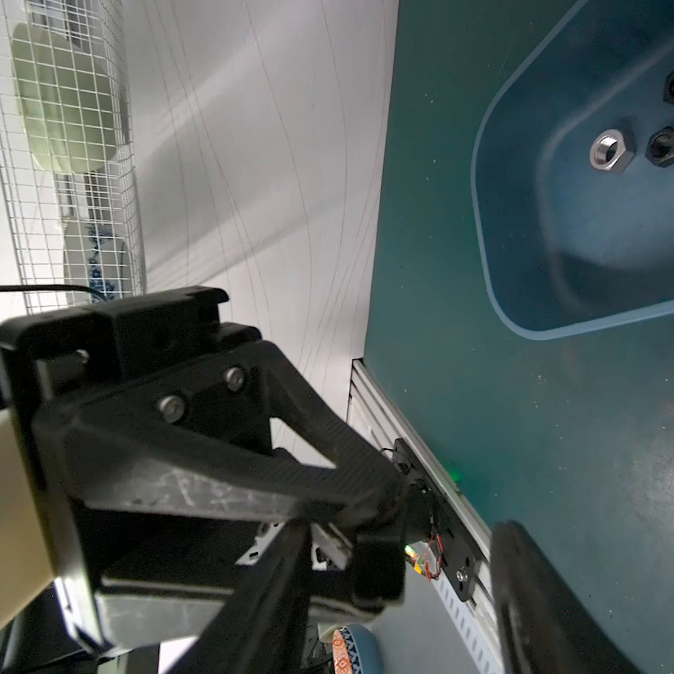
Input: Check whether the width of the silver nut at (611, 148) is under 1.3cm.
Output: No
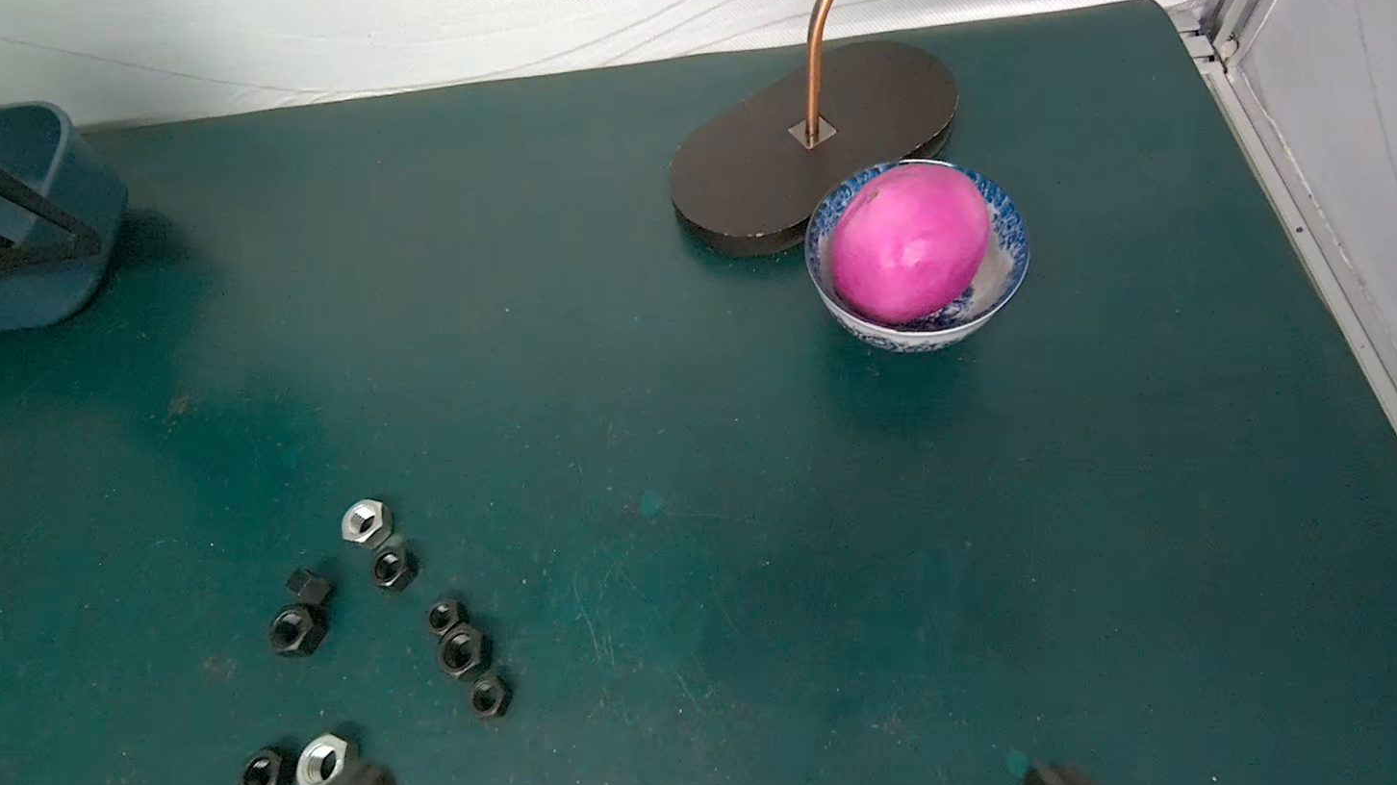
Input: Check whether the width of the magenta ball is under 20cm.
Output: Yes
